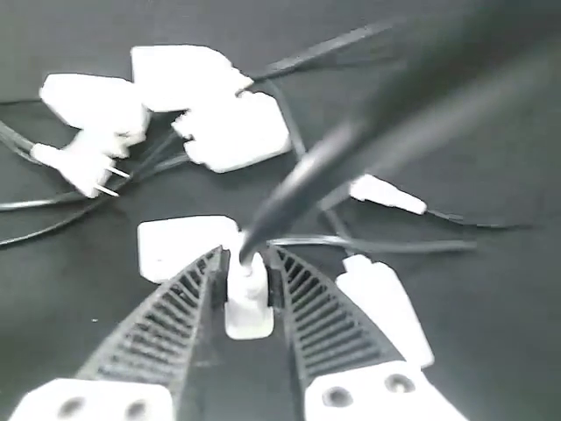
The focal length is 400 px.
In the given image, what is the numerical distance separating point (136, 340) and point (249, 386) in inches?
5.20

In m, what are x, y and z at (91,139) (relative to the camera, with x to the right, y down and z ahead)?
(-0.107, -0.038, 0.232)

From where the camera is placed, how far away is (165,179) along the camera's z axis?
0.790ft

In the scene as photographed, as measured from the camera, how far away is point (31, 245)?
0.752 feet

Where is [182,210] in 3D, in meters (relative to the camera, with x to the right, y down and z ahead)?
(-0.055, 0.003, 0.234)

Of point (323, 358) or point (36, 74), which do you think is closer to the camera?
point (323, 358)

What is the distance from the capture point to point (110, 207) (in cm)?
23.5

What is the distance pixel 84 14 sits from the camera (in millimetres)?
282

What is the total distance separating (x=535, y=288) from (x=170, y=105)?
228 mm

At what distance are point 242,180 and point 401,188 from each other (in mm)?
95

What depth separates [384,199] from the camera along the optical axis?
0.223 m

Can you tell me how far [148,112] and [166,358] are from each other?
193 mm

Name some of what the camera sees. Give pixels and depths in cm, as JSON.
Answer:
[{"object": "white two-prong plug", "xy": [246, 309], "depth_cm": 12.2}, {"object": "outlet socket", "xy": [180, 247], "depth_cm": 20.9}]

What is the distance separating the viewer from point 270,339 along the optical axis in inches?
8.29

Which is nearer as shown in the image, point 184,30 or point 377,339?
point 377,339

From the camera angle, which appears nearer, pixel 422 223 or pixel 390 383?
pixel 390 383

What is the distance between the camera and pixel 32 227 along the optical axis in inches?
9.15

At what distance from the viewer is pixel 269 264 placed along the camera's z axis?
0.408 feet
